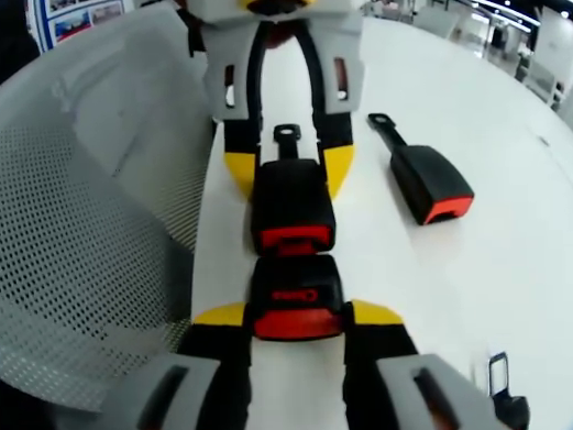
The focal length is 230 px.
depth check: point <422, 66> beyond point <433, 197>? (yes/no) yes
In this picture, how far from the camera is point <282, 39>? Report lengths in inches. around 4.9 in
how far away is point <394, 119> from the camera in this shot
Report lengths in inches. around 9.7 in
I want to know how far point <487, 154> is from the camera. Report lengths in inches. around 8.1 in
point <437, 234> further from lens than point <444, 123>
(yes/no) no
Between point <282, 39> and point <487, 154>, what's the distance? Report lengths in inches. around 10.8 in
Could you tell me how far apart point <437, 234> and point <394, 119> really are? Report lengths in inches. around 6.5 in
